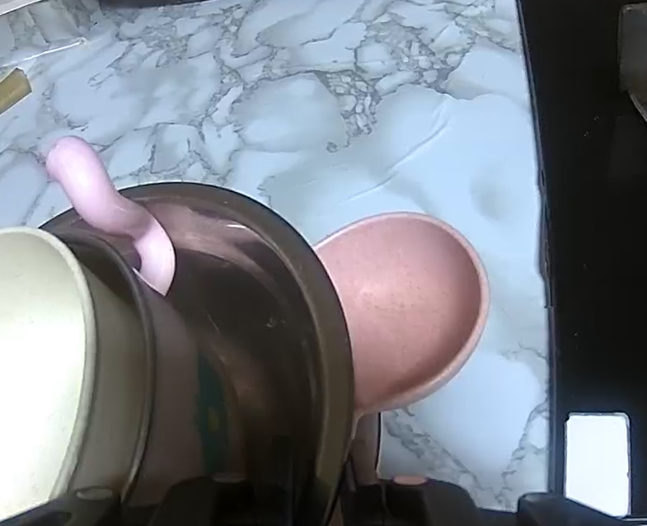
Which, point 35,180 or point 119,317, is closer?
point 119,317

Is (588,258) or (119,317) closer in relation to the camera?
(119,317)

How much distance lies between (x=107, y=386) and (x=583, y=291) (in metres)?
0.197

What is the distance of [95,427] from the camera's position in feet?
0.372

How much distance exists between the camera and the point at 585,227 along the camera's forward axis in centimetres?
25.9

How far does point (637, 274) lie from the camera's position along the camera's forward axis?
0.239m

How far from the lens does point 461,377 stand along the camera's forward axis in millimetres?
243

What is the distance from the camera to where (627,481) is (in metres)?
0.194

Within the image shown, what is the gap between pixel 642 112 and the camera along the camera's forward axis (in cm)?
28.4

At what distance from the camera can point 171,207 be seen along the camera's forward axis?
181 millimetres

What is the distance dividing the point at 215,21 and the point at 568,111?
0.276 meters

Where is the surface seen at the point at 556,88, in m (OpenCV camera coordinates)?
(0.128, -0.098, 0.313)

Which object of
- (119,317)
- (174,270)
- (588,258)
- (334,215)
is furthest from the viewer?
(334,215)

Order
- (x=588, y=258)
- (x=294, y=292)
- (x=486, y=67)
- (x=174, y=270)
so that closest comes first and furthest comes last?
1. (x=294, y=292)
2. (x=174, y=270)
3. (x=588, y=258)
4. (x=486, y=67)

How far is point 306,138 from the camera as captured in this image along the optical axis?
344 mm

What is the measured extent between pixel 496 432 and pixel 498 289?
65mm

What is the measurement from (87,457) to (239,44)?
0.361m

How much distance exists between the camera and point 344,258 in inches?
8.64

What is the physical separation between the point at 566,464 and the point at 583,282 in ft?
0.262

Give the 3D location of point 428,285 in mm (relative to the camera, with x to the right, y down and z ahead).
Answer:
(35, 7, 205)

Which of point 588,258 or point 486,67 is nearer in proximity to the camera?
point 588,258

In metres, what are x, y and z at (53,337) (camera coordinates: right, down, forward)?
(-0.079, 0.021, 0.166)

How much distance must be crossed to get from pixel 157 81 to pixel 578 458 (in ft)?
1.187
